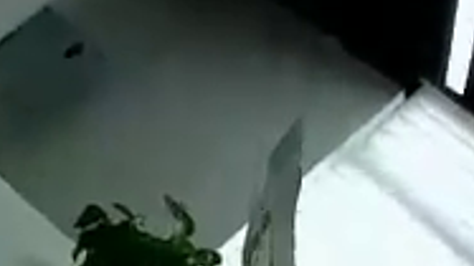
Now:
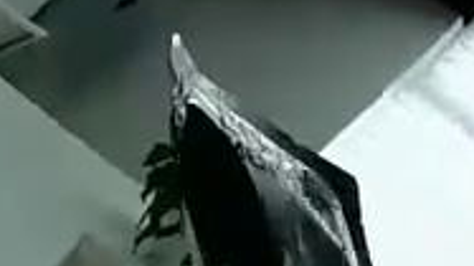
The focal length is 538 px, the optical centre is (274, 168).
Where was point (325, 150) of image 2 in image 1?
hidden
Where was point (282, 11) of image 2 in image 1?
[227, 74]
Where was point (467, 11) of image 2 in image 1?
[410, 84]
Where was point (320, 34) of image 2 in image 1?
[262, 99]
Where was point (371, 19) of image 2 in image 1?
[314, 87]
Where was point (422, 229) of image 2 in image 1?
out of view
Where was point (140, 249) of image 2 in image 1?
out of view
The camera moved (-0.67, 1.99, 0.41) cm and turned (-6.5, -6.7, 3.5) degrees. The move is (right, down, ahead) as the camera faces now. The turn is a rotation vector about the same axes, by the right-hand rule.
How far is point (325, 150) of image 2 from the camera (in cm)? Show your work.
Same point in image 1: hidden, so can't triangulate
Depth ≈ 278.4 cm
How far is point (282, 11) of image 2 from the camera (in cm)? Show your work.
Same point in image 1: (227, 74)
Lens distortion: too large to triangulate
Depth ≈ 315.8 cm
